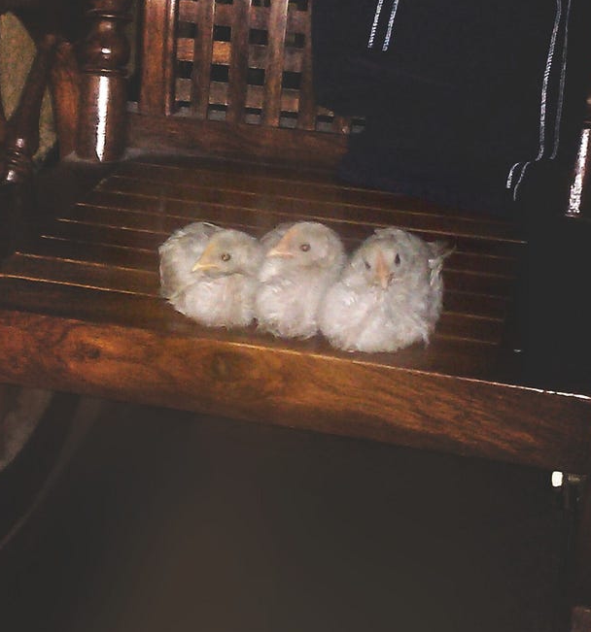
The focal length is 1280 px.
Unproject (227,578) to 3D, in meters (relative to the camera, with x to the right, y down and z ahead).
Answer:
(-0.08, 0.31, 1.49)

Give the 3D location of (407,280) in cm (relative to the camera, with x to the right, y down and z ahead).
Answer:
(9, -3, 106)

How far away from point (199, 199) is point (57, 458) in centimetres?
49

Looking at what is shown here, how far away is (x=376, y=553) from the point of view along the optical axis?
1.58 m

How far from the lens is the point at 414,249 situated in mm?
1116

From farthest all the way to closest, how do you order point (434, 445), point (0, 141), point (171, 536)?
1. point (171, 536)
2. point (0, 141)
3. point (434, 445)

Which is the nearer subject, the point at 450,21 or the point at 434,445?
the point at 434,445

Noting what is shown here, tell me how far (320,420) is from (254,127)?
0.67m

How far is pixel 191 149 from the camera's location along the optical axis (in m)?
1.58

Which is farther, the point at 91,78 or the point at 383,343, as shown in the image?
the point at 91,78

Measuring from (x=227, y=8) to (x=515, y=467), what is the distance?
75 centimetres

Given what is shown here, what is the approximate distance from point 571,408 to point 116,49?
766 millimetres

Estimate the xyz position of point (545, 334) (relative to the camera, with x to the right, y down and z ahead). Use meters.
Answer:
(0.21, 0.02, 1.08)

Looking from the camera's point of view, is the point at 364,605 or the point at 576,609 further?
the point at 364,605

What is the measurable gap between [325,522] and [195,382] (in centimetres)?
69

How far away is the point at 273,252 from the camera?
3.56ft

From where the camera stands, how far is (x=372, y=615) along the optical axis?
56.8 inches

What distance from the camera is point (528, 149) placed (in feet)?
4.68

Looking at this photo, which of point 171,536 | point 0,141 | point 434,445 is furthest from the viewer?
point 171,536

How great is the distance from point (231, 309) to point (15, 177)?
418 millimetres

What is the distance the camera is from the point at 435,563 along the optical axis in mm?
1576

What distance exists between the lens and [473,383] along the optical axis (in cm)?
97

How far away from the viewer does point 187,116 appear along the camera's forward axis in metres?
1.58
